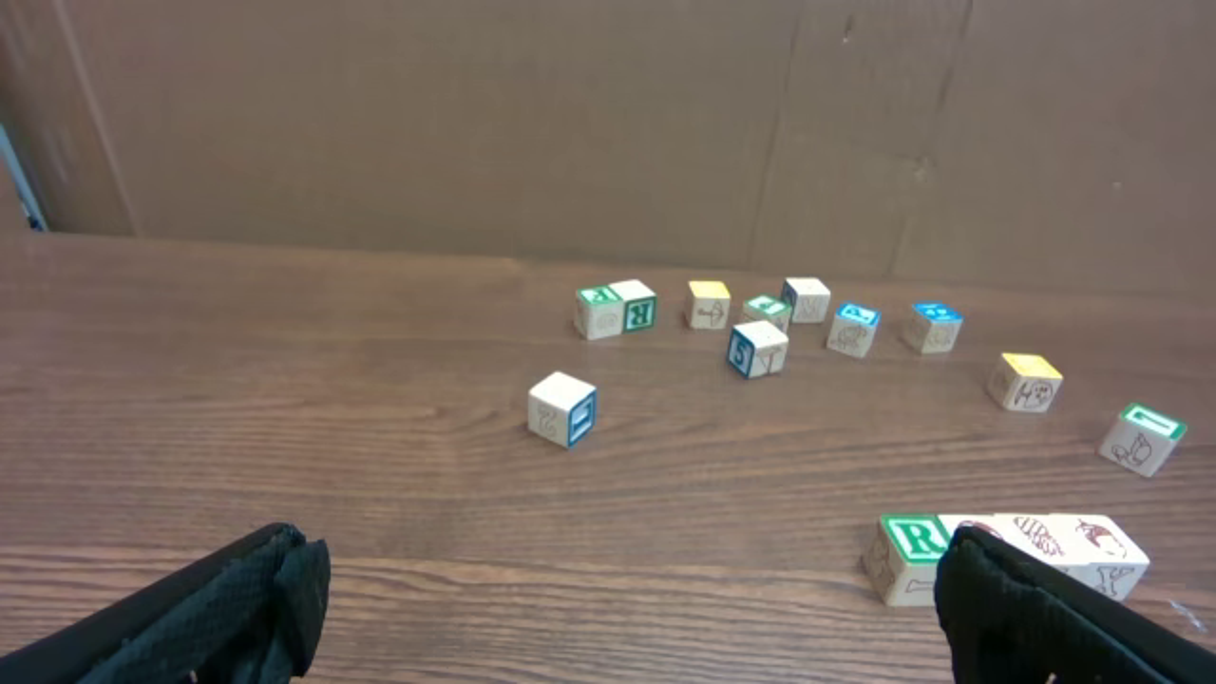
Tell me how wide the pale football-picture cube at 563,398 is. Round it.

5 centimeters

